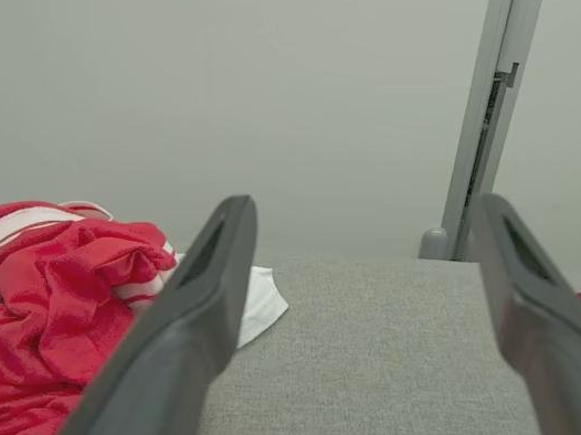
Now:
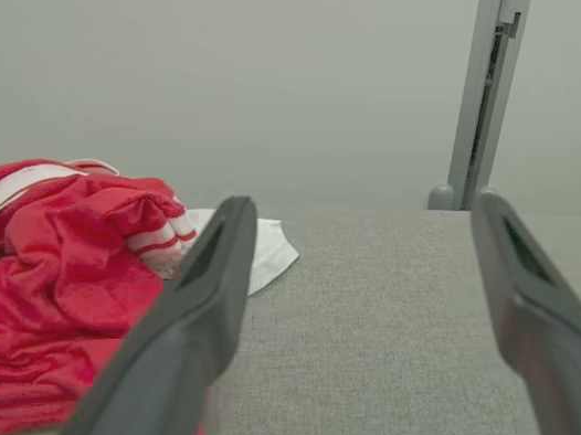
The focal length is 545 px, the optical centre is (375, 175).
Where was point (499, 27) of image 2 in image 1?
[498, 73]
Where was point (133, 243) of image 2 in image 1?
[121, 292]
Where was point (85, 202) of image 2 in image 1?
[77, 252]
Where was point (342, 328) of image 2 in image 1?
[329, 388]
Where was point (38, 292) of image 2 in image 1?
[23, 344]
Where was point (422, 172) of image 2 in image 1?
[415, 216]
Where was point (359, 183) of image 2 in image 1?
[353, 223]
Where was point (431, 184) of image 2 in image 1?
[424, 228]
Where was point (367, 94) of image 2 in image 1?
[364, 135]
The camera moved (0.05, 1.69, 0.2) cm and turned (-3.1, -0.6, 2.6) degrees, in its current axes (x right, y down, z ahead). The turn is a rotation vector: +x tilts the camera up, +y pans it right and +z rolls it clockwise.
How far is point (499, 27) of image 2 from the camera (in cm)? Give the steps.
Match in image 1: (498, 73)
Lens distortion: small
With the camera's turn undone = (498, 73) rotated by (3.1, 0.6, -2.6) degrees = (500, 36)
Shift in y = 36 - 27 = 9 px, too small to triangulate
Depth ≈ 73.8 cm
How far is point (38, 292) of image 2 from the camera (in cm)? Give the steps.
Match in image 1: (23, 344)
Lens distortion: too large to triangulate
Depth ≈ 24.4 cm
